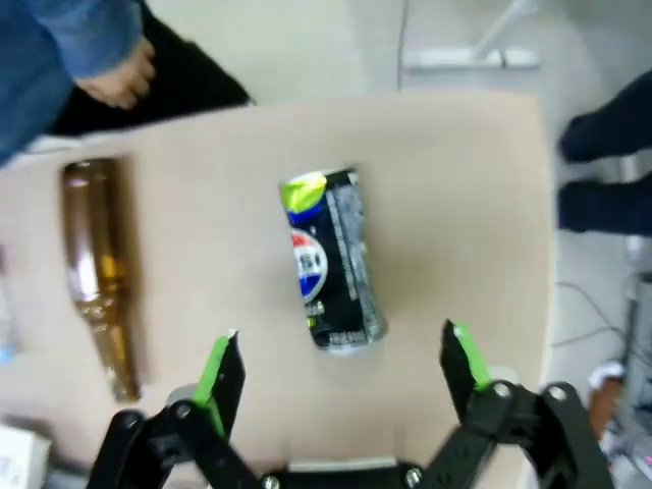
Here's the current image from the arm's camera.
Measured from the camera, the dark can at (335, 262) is 22 cm away.
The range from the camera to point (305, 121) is 26 cm.
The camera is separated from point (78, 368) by 30 cm.
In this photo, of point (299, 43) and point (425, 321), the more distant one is point (299, 43).
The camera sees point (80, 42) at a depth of 25 cm.
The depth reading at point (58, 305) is 29 cm.
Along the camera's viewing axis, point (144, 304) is 28 cm out.
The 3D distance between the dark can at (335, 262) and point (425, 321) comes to 9 cm.
